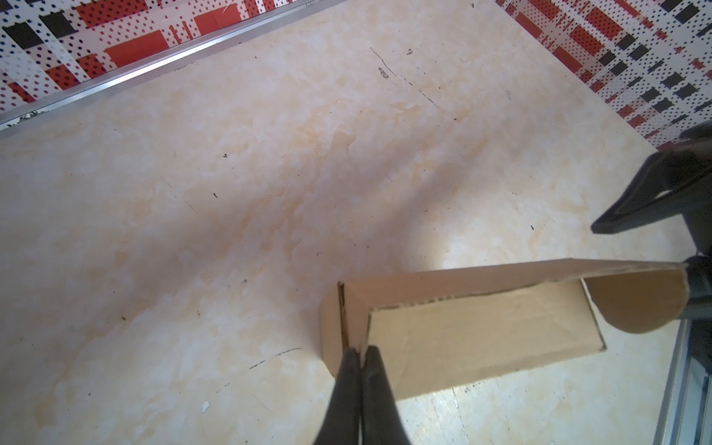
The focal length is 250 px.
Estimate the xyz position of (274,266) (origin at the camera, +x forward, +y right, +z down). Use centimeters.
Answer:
(26.4, -9.1, 4.6)

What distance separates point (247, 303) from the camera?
0.809 ft

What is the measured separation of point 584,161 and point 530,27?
0.35 metres

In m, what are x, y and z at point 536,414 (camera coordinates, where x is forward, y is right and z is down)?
(0.274, 0.192, 0.199)

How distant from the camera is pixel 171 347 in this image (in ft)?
0.73

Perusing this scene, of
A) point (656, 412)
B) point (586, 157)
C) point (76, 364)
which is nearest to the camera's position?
point (76, 364)

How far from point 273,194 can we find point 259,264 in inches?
3.01

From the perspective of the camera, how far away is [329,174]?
0.31m

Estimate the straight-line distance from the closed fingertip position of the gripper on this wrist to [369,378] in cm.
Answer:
1.9

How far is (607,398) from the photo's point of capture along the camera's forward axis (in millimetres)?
299

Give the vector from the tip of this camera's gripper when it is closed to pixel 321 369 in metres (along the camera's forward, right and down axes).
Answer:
(0.148, -0.038, 0.084)

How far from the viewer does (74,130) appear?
0.26m

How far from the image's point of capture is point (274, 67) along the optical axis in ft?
1.15

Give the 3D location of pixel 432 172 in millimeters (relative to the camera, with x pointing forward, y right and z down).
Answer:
(351, 100, -62)

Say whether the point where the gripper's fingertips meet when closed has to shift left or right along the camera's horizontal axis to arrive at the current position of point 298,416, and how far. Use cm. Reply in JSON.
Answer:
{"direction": "left", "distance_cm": 5.6}

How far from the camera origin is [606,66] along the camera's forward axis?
529mm

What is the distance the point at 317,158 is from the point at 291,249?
0.11 m

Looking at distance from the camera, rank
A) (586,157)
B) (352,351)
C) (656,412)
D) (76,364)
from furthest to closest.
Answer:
(586,157) > (656,412) > (76,364) > (352,351)

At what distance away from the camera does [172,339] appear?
22.4cm

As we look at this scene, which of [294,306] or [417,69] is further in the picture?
[417,69]

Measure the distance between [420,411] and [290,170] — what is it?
0.28 m

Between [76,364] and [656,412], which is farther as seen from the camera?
[656,412]

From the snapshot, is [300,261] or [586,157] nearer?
[300,261]

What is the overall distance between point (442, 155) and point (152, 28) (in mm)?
419

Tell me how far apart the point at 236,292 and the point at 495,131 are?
0.43m

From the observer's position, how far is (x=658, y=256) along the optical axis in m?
0.40

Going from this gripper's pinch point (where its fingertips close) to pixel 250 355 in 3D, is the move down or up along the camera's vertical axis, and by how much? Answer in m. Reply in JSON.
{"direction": "down", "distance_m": 0.068}
